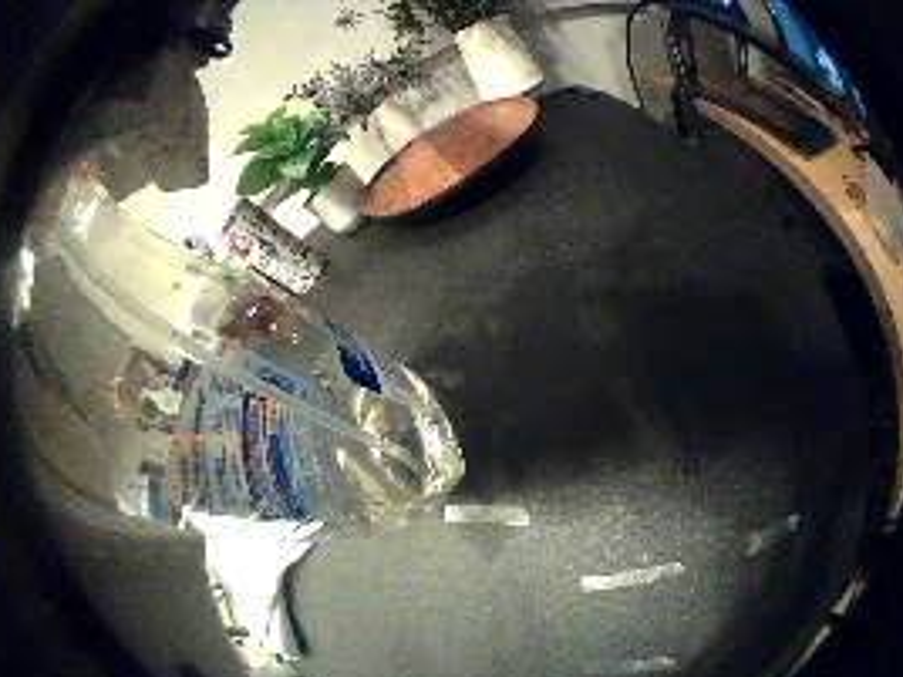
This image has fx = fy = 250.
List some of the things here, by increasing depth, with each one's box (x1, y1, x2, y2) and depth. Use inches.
1. brown oval tray: [361, 98, 539, 219], 10.1 in
2. white plant pot: [307, 165, 364, 236], 12.4 in
3. white plant pot: [330, 121, 394, 182], 15.1 in
4. white plant pot: [263, 189, 317, 239], 20.7 in

